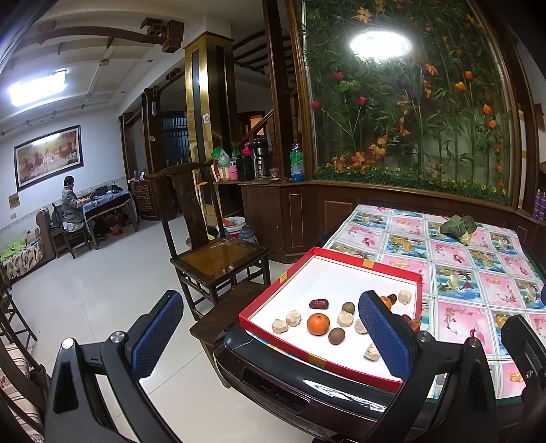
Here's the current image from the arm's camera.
Which is more close to camera, the surface at [391, 150] or the surface at [191, 139]?
The surface at [391, 150].
Distance from the surface at [429, 194] to the surface at [191, 139]? Round it.
2.4 meters.
Depth estimate for the surface at [295, 76], please. Round it.
1.4 meters.
How far away does the surface at [240, 261] sit from the point where this was shot? Round it.
1.1 meters.
Tell me how far into the scene the surface at [429, 194] sits, measured from the camera. Round it.
1.1 meters.
